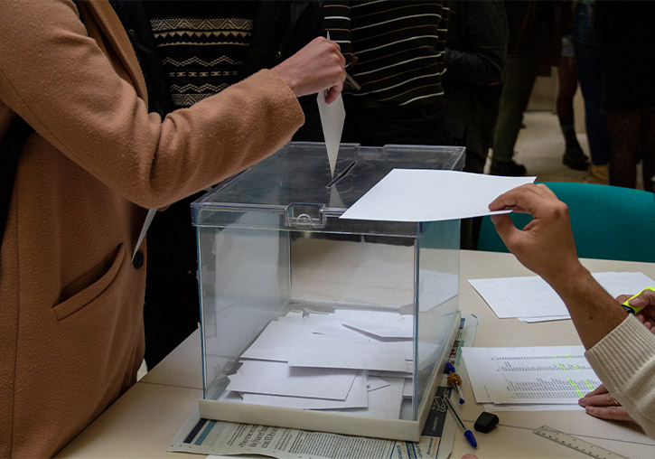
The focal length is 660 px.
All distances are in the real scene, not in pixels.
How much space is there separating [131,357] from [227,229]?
29 cm

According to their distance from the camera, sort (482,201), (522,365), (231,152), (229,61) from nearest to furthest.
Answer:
(231,152), (482,201), (522,365), (229,61)

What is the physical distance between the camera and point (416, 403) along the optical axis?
98cm

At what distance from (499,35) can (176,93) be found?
4.91 ft

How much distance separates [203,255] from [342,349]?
282 millimetres

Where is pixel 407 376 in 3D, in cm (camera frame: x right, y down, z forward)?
(13, 23, 104)

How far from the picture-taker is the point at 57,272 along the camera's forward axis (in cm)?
87

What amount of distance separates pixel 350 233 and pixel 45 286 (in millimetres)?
428

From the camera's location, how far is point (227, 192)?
3.63 ft

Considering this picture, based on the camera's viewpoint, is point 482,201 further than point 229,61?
No

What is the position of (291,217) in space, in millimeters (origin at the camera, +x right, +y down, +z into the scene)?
(-55, -19, 1005)

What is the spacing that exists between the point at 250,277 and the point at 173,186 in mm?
426

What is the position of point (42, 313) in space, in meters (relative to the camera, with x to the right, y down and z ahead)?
(-0.37, 0.11, 0.86)

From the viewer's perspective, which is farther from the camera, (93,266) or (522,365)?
(522,365)

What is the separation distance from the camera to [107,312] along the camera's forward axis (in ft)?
3.13

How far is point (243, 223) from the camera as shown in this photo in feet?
3.50

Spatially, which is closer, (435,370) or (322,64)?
(322,64)

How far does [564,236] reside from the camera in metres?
0.89

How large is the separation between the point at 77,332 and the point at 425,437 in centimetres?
53

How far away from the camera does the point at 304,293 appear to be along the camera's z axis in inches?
50.1

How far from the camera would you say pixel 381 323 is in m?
1.16

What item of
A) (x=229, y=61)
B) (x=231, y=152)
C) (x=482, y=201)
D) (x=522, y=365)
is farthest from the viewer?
(x=229, y=61)

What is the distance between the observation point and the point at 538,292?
151cm
